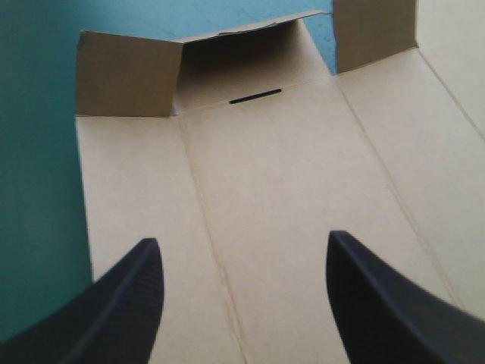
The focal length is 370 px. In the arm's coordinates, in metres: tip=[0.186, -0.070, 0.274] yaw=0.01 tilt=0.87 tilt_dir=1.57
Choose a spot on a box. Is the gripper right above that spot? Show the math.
Box: pixel (288, 174)
Where the gripper would land: (242, 327)
Gap right in the image ~ 0.049 m
Gap up in the image ~ 0.134 m
Image right, in the arm's axes = (cos(yaw), sin(yaw)) = (cos(0.01), sin(0.01)) = (1.000, 0.010)
Image up, in the arm's axes = (-sin(yaw), cos(yaw)) = (-0.010, 1.000)
Move = gap right * image right + gap up * image up = 0.049 * (1.000, 0.010) + 0.134 * (-0.010, 1.000) = (0.048, 0.134) m
Goal = tip + move = (0.186, -0.070) + (0.048, 0.134) = (0.234, 0.064) m
Distance to move = sqrt(0.048**2 + 0.134**2) = 0.142 m
Lined up (within 0.02 m)? 0.142 >= 0.02, so no
